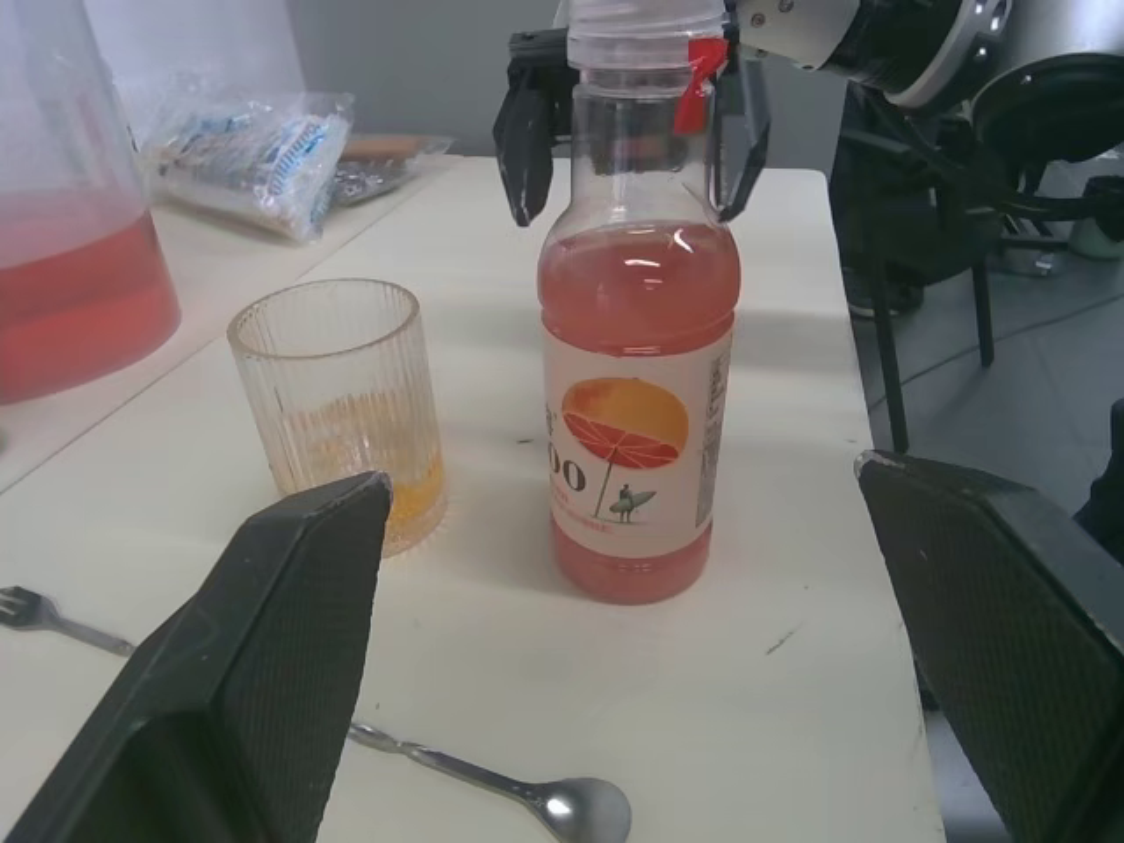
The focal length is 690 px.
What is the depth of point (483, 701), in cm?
22.3
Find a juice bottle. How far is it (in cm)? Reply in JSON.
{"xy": [638, 267], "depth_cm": 19.4}
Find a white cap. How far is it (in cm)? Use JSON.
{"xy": [615, 34], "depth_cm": 17.1}
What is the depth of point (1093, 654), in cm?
5.8
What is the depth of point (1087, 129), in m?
0.277
